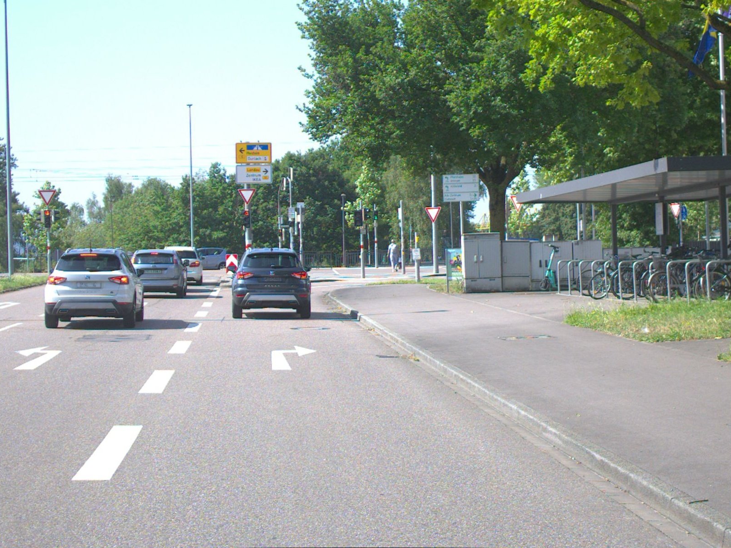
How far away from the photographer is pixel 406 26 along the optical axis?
45922 millimetres

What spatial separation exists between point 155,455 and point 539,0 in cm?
1218

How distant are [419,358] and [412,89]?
21.8 metres

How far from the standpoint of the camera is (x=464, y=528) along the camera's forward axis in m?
8.68

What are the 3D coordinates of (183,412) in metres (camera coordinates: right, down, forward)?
(-1.73, 1.31, 14.88)

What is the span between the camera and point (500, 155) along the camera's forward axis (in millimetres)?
44898

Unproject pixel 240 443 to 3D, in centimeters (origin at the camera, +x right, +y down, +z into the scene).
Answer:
(-99, 133, 1238)

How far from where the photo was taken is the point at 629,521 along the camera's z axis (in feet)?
29.1

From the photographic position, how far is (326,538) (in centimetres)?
842

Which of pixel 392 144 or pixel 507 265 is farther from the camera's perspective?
pixel 392 144

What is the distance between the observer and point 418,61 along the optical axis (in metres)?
43.6

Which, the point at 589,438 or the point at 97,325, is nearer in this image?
the point at 589,438

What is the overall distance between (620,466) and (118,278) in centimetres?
2003

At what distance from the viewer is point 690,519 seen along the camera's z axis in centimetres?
867

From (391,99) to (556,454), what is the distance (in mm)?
33489

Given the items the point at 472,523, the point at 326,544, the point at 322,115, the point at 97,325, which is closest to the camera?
the point at 326,544

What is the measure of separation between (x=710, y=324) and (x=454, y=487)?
14.5 meters

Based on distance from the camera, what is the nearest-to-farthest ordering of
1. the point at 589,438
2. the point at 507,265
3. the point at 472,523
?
1. the point at 472,523
2. the point at 589,438
3. the point at 507,265

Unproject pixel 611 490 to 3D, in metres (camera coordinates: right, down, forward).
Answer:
(1.60, 1.40, 10.18)

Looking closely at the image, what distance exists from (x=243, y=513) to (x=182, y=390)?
793 centimetres

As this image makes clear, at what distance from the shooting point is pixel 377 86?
44.5 metres

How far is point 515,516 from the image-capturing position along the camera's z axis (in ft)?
29.9

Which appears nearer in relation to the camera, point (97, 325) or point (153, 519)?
point (153, 519)
